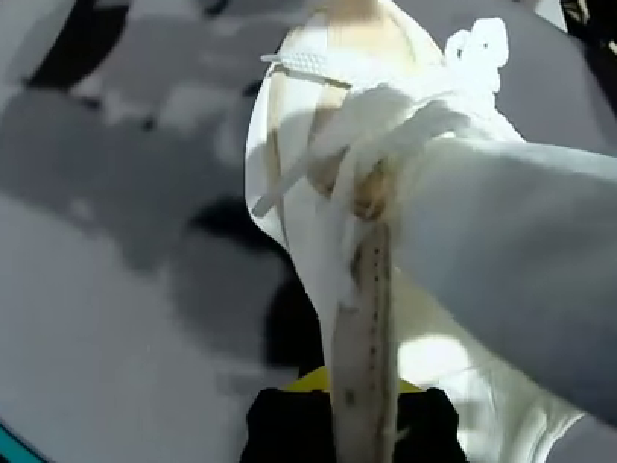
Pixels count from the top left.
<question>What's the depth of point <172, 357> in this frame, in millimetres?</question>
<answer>202 millimetres.</answer>
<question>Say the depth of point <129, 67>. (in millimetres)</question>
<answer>225 millimetres.</answer>
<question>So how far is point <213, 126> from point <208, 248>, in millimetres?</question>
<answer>86 millimetres.</answer>
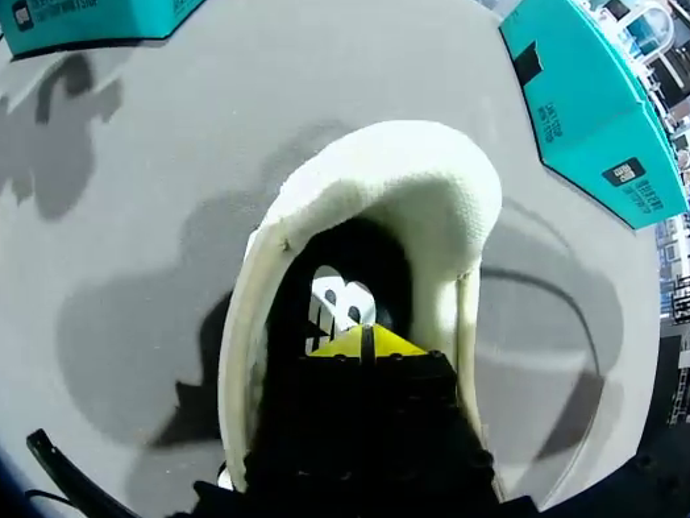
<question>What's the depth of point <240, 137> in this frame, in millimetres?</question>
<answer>161 millimetres.</answer>
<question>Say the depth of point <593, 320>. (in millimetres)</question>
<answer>229 millimetres.</answer>
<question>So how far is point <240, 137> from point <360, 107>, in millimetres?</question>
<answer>92 millimetres.</answer>
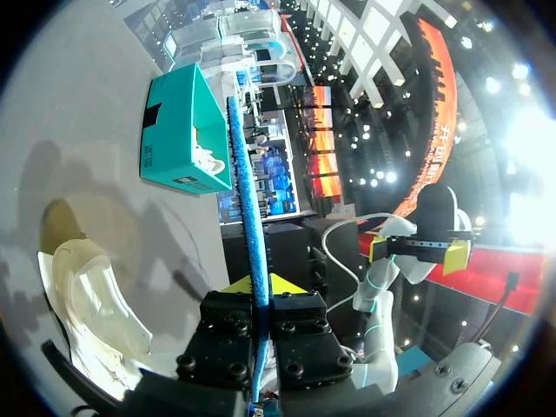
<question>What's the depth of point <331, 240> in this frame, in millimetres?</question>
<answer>2343 millimetres.</answer>
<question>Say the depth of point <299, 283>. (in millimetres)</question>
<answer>2510 millimetres.</answer>
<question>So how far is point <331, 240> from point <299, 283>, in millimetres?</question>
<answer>799 millimetres.</answer>
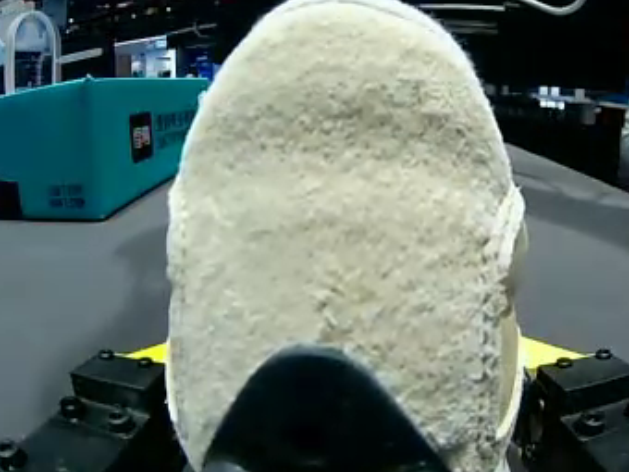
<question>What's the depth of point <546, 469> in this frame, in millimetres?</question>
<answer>61 millimetres.</answer>
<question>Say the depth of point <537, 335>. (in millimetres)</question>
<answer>165 millimetres.</answer>
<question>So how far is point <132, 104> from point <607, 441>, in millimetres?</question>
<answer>471 millimetres.</answer>
